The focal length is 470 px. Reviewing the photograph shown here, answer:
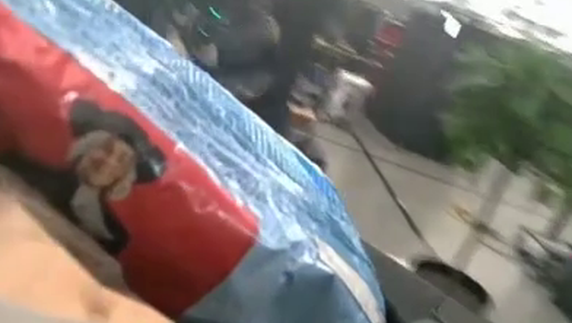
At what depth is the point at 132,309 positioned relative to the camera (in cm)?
51.8

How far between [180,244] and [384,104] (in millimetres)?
5016

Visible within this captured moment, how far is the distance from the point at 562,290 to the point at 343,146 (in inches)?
93.23

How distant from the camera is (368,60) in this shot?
487.8 cm

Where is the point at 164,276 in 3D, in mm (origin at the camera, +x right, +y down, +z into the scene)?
(-16, 15, 62)

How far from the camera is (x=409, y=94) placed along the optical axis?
15.983ft

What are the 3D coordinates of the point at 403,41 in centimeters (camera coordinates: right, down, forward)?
(114.9, -117.5, 475.5)

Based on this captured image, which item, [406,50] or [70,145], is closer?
[70,145]

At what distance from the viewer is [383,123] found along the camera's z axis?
16.382 feet

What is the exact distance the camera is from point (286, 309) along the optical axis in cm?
6.4

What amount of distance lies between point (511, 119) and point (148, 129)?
1.960 feet

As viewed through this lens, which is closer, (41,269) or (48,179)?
(48,179)

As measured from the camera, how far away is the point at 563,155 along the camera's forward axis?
57.3cm

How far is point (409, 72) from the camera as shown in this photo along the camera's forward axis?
480.6 centimetres

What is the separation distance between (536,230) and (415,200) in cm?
128.0

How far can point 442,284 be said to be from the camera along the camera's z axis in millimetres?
666

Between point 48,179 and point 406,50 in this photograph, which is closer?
point 48,179

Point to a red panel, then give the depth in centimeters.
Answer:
(91, 170), 6.0 centimeters
